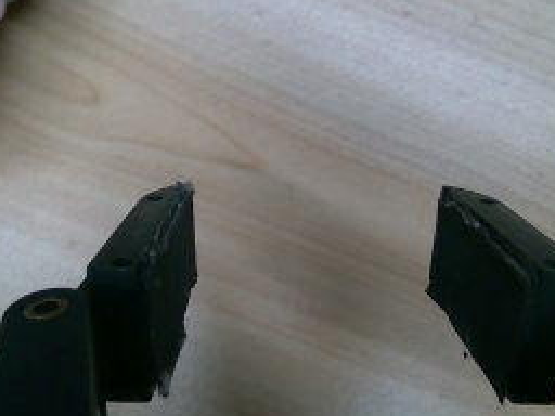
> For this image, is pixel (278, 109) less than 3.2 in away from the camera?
No.
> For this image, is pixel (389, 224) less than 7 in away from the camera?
Yes.
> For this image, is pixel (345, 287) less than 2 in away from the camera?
No.
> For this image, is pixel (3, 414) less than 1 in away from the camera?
No.
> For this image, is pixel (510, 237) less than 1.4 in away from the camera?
No.
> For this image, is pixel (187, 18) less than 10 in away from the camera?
Yes.
